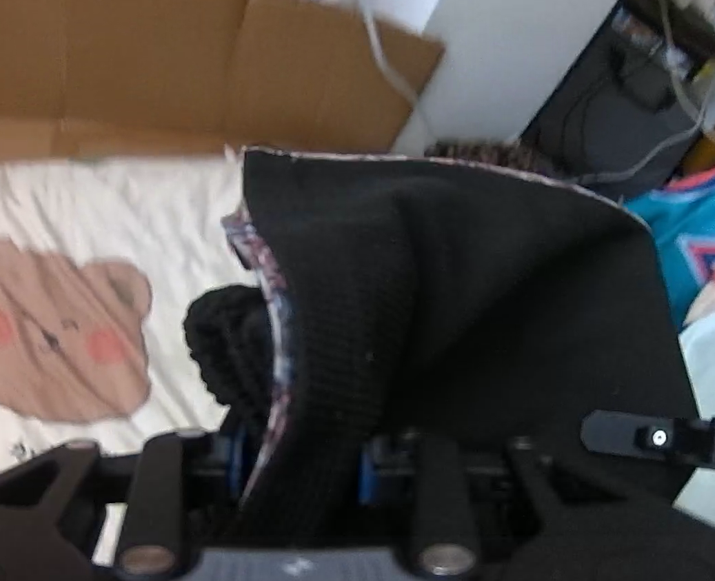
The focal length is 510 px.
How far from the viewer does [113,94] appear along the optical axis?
21.36 inches

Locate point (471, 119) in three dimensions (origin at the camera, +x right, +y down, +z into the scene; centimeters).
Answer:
(16.5, -23.9, 68.3)

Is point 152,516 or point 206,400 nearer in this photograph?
point 152,516

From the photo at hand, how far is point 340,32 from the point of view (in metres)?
0.522

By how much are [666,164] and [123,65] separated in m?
1.050

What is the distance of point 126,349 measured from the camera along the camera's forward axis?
42.4 centimetres

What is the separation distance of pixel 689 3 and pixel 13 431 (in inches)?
46.08

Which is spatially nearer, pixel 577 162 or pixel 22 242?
pixel 22 242

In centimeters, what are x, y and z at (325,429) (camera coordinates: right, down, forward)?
(-0.6, 2.7, 9.6)

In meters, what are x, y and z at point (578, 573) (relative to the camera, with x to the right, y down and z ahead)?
(0.029, 0.036, 0.054)

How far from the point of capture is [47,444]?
13.84 inches

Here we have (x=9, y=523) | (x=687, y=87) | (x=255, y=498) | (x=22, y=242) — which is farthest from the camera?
(x=687, y=87)

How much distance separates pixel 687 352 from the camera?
0.467 metres

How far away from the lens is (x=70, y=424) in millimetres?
368

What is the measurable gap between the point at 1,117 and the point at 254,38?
1.159 feet

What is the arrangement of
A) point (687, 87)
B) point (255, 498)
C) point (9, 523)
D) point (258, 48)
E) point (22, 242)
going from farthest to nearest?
point (687, 87)
point (258, 48)
point (22, 242)
point (255, 498)
point (9, 523)

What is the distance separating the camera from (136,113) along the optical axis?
573 mm

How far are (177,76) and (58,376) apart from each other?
1.224 feet

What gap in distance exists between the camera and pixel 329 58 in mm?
553

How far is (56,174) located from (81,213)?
6.7 centimetres

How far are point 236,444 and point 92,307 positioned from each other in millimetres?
394

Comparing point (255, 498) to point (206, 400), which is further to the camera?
point (206, 400)

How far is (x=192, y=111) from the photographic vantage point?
23.23 inches
